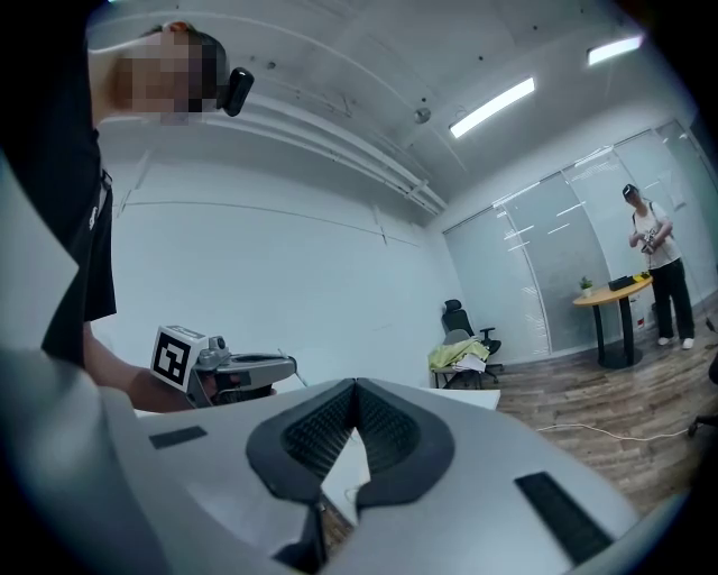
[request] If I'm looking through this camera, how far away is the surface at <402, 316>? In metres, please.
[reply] Depth: 1.74 m.
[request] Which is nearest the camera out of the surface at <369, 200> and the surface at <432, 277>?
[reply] The surface at <369, 200> is closest.
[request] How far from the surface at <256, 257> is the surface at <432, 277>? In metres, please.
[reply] Best guess: 2.28 m.
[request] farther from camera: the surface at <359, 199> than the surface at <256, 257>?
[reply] yes
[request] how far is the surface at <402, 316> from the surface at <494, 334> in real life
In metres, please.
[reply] That's roughly 1.60 m.
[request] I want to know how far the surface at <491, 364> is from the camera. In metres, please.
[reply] Looks like 1.99 m.
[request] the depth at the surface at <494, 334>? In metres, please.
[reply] The surface at <494, 334> sits about 2.06 m away.
